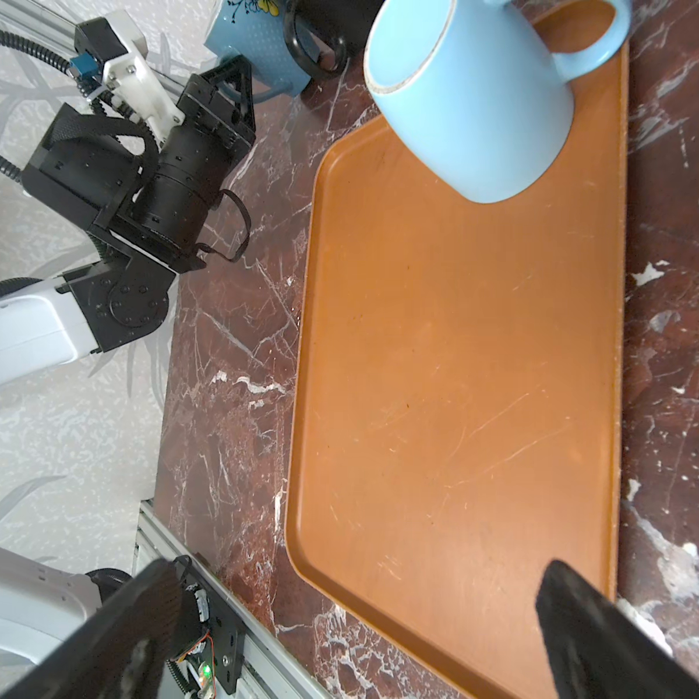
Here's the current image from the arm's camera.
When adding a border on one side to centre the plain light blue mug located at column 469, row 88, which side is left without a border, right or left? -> left
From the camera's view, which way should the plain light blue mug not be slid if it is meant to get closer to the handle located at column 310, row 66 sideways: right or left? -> right
